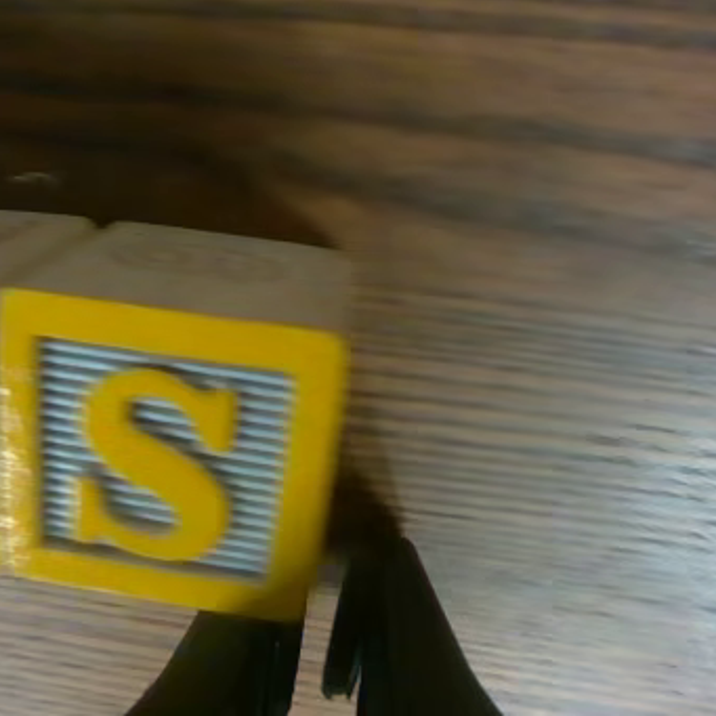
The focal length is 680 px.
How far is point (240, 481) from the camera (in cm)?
6.2
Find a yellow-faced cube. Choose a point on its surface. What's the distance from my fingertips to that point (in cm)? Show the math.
Where the fingertips would meet: at (275, 586), depth: about 9.5 cm
Yellow-faced cube: at (173, 355), depth: about 5.9 cm
Forward = object depth - fingertip depth = 5.9 - 9.5 = -3.6 cm
Right of the fingertips: about -0.9 cm
Down from the fingertips: about -3.3 cm
Straight-line distance = sqrt(forward^2 + right^2 + down^2) = sqrt((-3.6)^2 + (-0.9)^2 + (-3.3)^2) = 5.0 cm
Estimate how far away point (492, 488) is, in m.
0.093
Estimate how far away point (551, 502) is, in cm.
9.2
